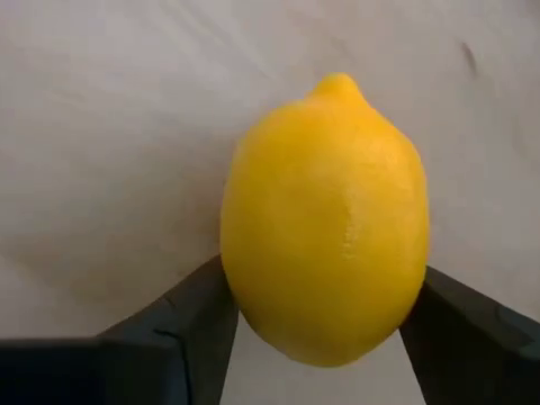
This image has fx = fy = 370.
Input: For this image, determine the depth of the spot at [206, 341].
[A] 0.102 meters
[B] 0.046 meters
[C] 0.031 meters
[D] 0.069 meters
Output: D
Input: The lemon located at [326, 219] — depth?
[A] 0.099 meters
[B] 0.070 meters
Output: B
Input: What's the camera depth reading for the spot at [167, 27]?
[A] 0.115 meters
[B] 0.210 meters
[C] 0.385 meters
Output: A
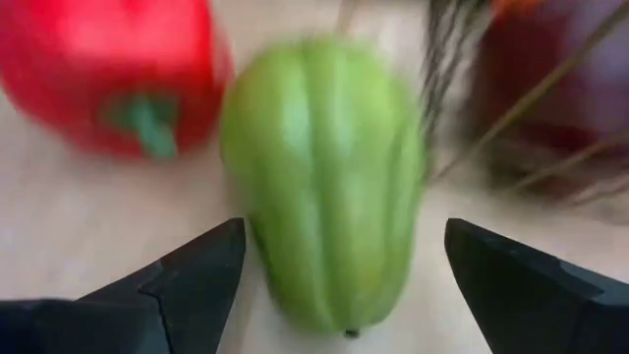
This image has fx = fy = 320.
Input: For this image, determine the depth of the green vegetable located at [324, 177].
[A] 0.041 meters
[B] 0.009 meters
[C] 0.019 meters
[D] 0.087 meters
Output: D
Input: The spot at [572, 174] — depth?
[A] 0.123 meters
[B] 0.034 meters
[C] 0.065 meters
Output: A
Input: What's the camera depth reading for the spot at [6, 23]?
[A] 0.287 meters
[B] 0.162 meters
[C] 0.092 meters
[D] 0.052 meters
Output: C
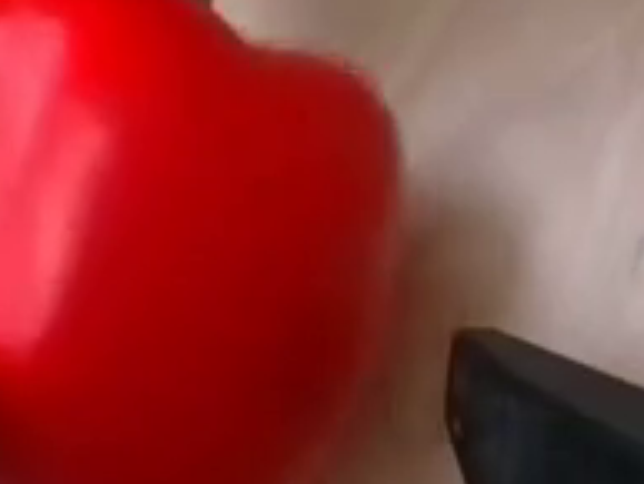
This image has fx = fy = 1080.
Input: For this image, determine the depth of the pepper located at [98, 292].
[A] 0.068 meters
[B] 0.103 meters
Output: B
Input: The spot at [291, 121] — depth?
[A] 0.321 meters
[B] 0.162 meters
[C] 0.228 meters
[D] 0.115 meters
Output: D
Input: What's the camera depth reading for the spot at [38, 165]?
[A] 0.048 meters
[B] 0.105 meters
Output: B
